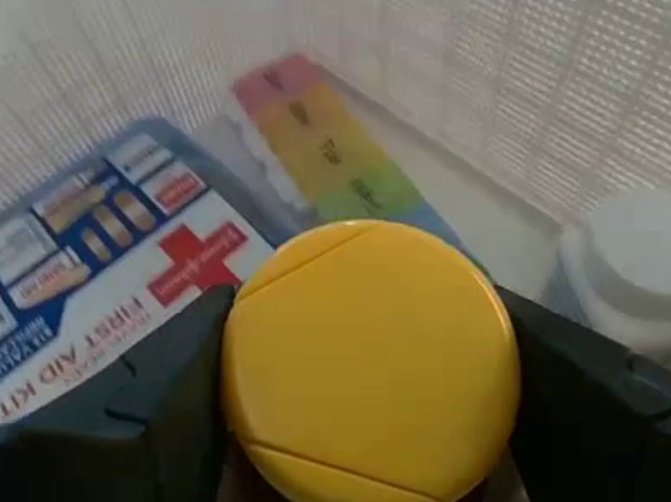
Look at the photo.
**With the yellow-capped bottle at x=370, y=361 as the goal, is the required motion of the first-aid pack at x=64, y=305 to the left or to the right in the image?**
right

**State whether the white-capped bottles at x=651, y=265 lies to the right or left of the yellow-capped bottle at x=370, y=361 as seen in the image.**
right

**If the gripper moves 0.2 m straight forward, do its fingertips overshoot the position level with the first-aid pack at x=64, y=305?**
yep

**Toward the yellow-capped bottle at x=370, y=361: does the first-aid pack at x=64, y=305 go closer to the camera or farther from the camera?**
closer

